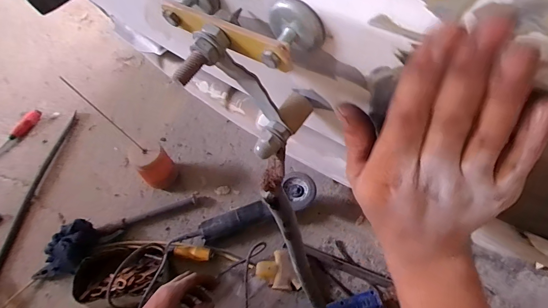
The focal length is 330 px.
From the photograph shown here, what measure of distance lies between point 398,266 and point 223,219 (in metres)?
0.581

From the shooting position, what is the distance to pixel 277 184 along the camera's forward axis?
0.265 m

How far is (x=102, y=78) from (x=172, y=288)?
85.0 cm

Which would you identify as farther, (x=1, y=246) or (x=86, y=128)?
(x=86, y=128)

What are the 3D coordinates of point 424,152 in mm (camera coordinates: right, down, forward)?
(81, -1, 176)

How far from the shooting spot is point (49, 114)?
996mm

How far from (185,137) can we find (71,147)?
33.2 centimetres

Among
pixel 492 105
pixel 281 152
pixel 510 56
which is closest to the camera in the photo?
pixel 510 56

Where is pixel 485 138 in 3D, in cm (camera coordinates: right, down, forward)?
(10.1, -0.7, 15.8)

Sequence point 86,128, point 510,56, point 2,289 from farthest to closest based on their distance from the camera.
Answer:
point 86,128 > point 2,289 > point 510,56

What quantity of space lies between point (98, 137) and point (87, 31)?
548 mm

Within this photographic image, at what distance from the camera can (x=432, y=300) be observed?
0.223 m

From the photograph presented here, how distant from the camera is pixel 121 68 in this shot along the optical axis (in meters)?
1.089

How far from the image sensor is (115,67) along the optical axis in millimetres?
1096

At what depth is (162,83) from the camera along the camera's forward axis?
103.0cm

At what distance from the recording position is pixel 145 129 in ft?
3.279

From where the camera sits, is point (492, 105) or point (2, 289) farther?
point (2, 289)

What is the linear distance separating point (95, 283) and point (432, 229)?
0.740 m

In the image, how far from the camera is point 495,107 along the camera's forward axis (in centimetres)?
14.5

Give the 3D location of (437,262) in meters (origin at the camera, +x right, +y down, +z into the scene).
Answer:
(0.109, 0.072, 0.220)

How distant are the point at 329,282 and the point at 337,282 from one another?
1.8cm

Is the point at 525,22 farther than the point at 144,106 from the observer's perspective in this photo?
No

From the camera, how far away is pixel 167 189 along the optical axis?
0.878 m
